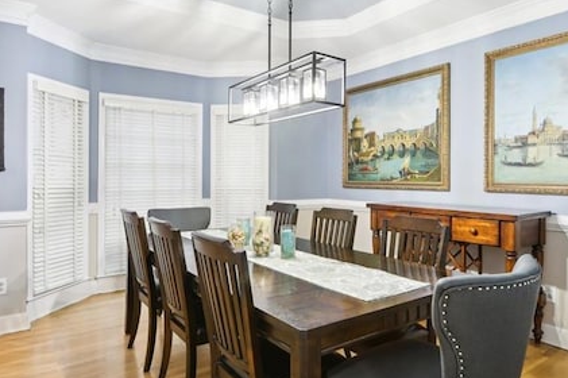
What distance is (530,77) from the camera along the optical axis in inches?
129

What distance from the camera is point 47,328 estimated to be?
3654 mm

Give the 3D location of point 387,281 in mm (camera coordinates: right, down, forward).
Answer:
(504, 444, 2078)

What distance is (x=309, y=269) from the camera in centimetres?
237

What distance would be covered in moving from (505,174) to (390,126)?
1.35 meters

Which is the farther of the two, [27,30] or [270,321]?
[27,30]

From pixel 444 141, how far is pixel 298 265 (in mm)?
2223

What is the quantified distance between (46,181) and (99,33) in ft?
4.86

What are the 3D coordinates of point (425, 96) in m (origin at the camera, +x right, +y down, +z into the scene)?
(1.38, -0.90, 4.11)

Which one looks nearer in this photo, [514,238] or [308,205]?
[514,238]

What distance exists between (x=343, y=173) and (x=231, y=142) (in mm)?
1406

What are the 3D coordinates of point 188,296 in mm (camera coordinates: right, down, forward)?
(-492, 553, 2273)

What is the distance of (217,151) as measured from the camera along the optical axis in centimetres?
522

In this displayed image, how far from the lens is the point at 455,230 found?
10.7 ft

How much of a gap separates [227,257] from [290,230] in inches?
38.9

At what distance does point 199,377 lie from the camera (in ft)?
9.27

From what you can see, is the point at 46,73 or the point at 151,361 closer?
the point at 151,361

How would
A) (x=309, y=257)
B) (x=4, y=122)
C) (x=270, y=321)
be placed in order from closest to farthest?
(x=270, y=321) < (x=309, y=257) < (x=4, y=122)

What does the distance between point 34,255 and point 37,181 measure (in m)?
0.65

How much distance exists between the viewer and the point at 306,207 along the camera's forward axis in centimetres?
534

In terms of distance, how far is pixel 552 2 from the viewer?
122 inches

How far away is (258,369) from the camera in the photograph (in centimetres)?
173

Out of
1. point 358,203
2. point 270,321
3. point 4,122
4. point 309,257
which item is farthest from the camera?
point 358,203
